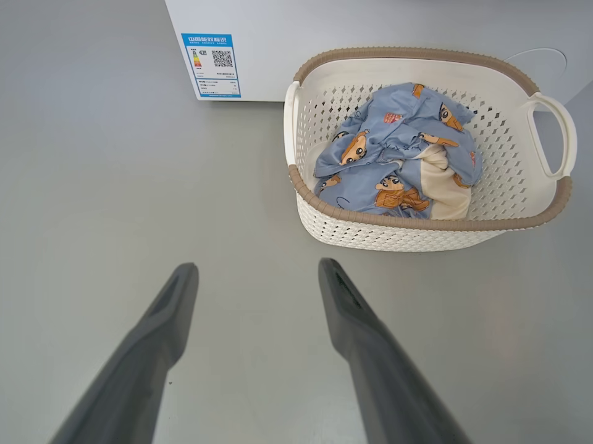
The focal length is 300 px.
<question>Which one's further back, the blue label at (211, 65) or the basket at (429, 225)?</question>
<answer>The blue label.</answer>
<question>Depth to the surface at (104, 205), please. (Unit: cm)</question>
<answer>Approximately 39.6 centimeters.</answer>
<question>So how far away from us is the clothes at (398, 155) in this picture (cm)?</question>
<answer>Approximately 35.1 centimeters.</answer>
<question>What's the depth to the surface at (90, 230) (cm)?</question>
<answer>Approximately 38.2 centimeters.</answer>
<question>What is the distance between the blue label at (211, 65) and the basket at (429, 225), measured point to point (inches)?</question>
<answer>Approximately 13.0 inches.</answer>
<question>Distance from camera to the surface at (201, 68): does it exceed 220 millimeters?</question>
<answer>Yes.</answer>
